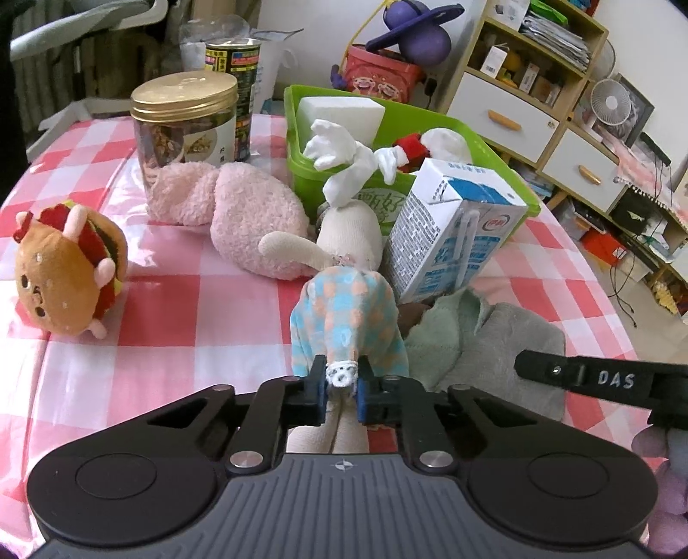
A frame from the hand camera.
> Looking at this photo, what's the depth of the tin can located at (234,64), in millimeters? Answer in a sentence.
The depth of the tin can located at (234,64) is 218 millimeters.
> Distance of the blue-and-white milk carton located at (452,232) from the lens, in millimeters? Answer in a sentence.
Looking through the camera, the blue-and-white milk carton located at (452,232) is about 166 millimeters away.
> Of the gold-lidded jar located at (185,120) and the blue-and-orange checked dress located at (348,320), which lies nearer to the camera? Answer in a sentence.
Between the gold-lidded jar located at (185,120) and the blue-and-orange checked dress located at (348,320), the lens is nearest to the blue-and-orange checked dress.
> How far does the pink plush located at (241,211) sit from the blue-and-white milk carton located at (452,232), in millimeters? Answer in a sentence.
The vector from the blue-and-white milk carton located at (452,232) to the pink plush located at (241,211) has a length of 125 millimeters.
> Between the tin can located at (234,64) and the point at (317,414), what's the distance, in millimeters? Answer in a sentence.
The distance of the tin can located at (234,64) from the point at (317,414) is about 279 millimeters.
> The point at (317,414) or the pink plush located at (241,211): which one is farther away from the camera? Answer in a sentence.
Looking at the point at (317,414) and the pink plush located at (241,211), the one further back is the pink plush located at (241,211).
